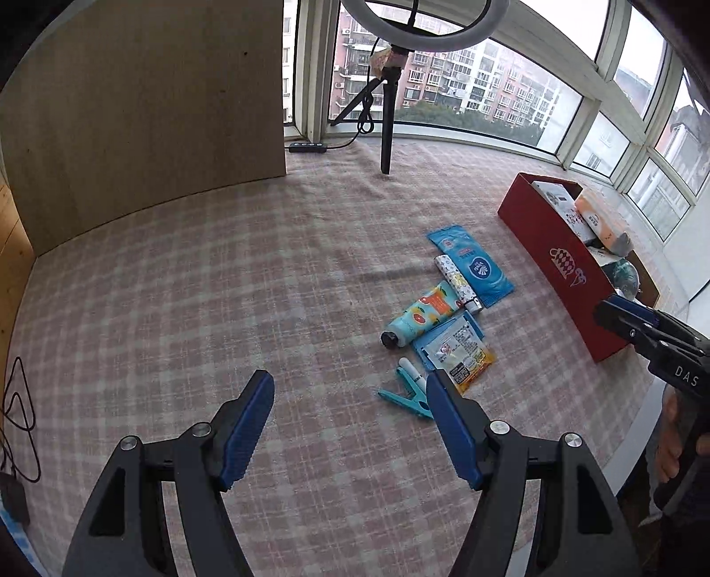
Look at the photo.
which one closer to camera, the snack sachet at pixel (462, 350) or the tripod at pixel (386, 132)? I'd say the snack sachet.
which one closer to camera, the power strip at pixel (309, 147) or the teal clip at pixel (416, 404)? I'd say the teal clip.
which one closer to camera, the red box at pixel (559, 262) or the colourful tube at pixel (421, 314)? I'd say the colourful tube.
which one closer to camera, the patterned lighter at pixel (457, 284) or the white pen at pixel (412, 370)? I'd say the white pen.
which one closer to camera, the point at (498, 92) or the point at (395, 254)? I'd say the point at (395, 254).
